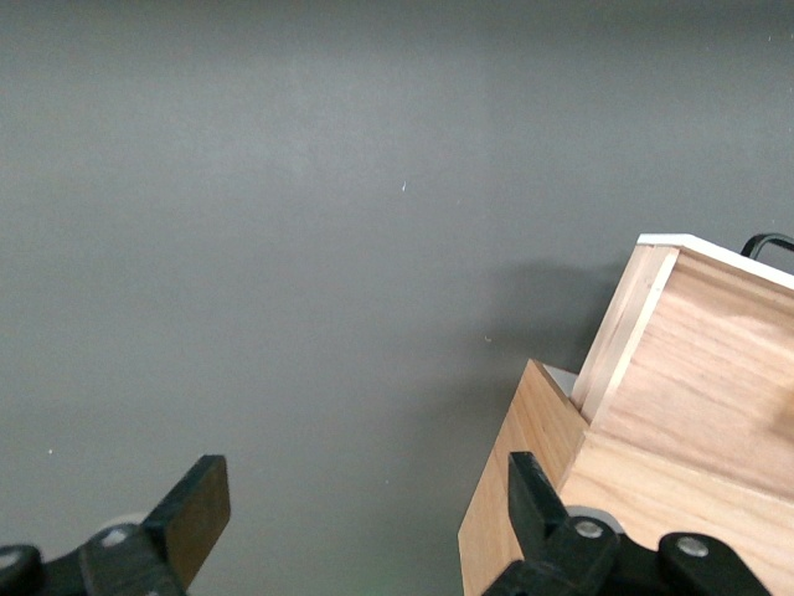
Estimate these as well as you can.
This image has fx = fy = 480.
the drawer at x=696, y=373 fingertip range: 17 in
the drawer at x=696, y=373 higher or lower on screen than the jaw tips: higher
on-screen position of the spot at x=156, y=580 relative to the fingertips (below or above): below
